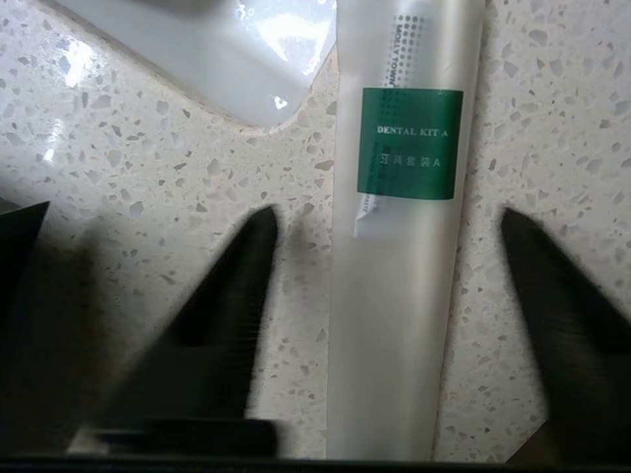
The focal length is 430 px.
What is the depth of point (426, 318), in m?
0.127
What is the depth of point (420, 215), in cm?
11.6
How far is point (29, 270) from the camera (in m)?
0.143
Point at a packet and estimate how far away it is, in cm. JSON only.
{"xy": [401, 276], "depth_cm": 12.3}
